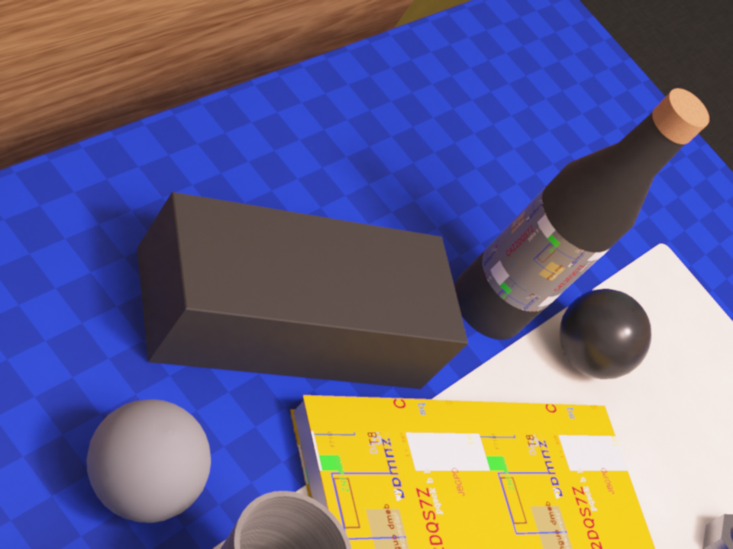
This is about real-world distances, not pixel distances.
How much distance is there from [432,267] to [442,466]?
0.131m

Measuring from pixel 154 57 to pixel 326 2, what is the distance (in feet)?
0.723

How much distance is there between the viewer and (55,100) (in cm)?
103.3

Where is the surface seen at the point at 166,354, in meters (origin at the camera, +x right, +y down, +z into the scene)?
(-0.120, 0.048, 0.782)

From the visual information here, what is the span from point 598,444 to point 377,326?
0.660 ft

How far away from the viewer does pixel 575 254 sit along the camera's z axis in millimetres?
863

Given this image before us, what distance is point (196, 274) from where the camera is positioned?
2.494 feet

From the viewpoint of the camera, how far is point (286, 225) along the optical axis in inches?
32.15

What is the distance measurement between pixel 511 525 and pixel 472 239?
249mm

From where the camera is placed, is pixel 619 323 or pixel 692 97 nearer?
pixel 692 97

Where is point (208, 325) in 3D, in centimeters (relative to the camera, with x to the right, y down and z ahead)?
(-9.3, 3.0, 76.3)

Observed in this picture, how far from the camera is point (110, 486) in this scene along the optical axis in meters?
0.684

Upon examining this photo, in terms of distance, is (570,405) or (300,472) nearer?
(300,472)

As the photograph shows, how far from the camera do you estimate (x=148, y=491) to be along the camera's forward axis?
26.78 inches

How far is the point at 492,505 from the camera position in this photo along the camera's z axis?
82.7 centimetres

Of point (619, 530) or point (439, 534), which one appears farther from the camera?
point (619, 530)

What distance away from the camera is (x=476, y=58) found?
3.684ft
